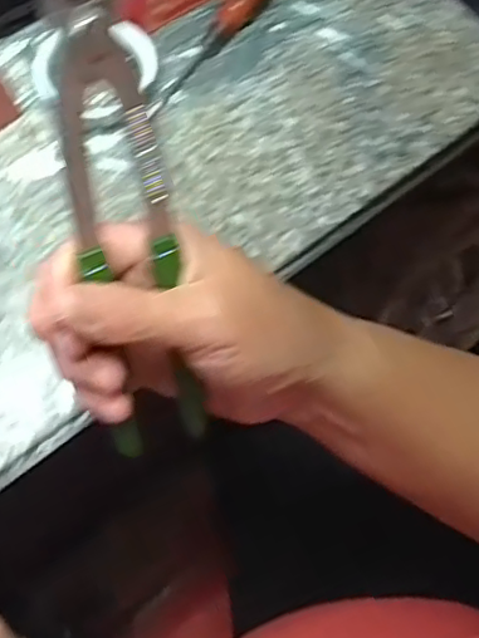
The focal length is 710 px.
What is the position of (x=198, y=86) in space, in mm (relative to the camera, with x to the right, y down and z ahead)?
(-28, -155, 452)

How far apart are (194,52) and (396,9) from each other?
0.501 ft

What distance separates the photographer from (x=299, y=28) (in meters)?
0.480

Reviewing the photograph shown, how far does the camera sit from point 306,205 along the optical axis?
0.439 metres

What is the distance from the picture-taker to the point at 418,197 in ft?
3.073

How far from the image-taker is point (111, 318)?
0.253 meters

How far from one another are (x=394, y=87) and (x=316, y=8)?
0.078 m

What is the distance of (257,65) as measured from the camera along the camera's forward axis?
0.467 m

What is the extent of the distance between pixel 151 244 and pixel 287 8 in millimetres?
299

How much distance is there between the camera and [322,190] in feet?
1.451

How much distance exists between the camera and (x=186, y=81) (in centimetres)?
45.1

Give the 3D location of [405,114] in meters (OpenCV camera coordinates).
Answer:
(0.104, -0.134, 0.466)

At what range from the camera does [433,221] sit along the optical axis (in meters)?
0.952

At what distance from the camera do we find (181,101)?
448mm

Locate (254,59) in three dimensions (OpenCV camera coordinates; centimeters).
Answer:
(1.0, -17.8, 46.9)
